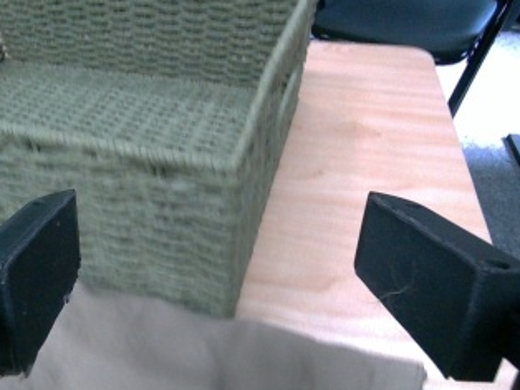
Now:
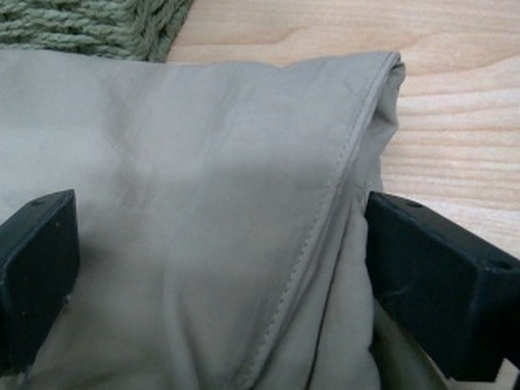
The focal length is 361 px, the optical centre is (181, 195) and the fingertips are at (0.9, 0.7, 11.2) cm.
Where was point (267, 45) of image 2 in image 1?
[317, 292]
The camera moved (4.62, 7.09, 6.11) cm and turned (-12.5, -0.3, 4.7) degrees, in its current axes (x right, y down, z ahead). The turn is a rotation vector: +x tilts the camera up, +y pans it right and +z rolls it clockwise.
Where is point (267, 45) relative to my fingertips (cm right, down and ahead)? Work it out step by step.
Same point in image 1: (317, 292)
Lens distortion: small
Corrected for the turn = (317, 292) rotated by (12.5, 0.3, -4.7) degrees = (319, 200)
Shift in y = 200 - 45 = 155 px
Pixels from centre = 200 - 195 = 5 px
Depth = (focal length × move down - pixels from centre × move ahead) / shift = (361 × 7.09 - 5 × 6.11) / 155 = (2559.49 - 30.55) / 155 = 2528.94 / 155 = 16.3 cm
Right of the camera = (x - centre x) × depth / focal length = (267 - 181) × 16.3 / 361 = 3.9 cm
Down from the camera = (y - centre y) × depth / focal length = (45 - 195) × 16.3 / 361 = -6.8 cm
Offset = (right, down, depth) - fingertips = (3.9, -6.8, 16.3) - (0.9, 0.7, 11.2) = (3.0, -7.5, 5.1) cm
If I closed now, would that point be between the fingertips? no
